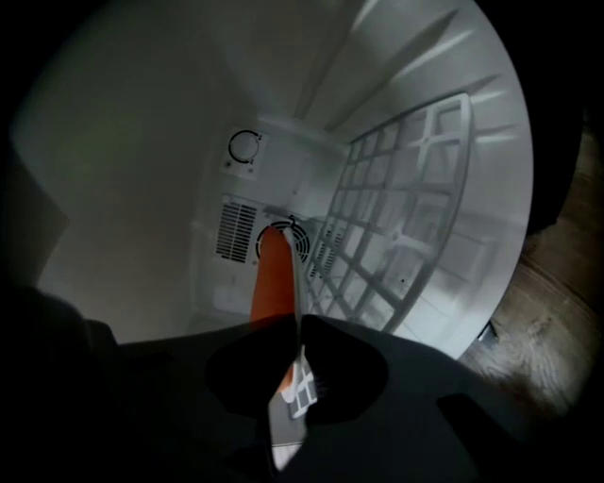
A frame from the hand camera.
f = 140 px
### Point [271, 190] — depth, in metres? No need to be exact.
0.17 m.

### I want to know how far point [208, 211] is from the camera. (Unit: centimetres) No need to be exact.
17 cm.

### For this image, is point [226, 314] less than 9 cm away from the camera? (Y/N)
N.

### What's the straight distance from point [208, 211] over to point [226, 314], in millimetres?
183 mm.

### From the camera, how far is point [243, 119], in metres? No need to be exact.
0.14 m.

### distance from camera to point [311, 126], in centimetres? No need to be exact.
15 cm.

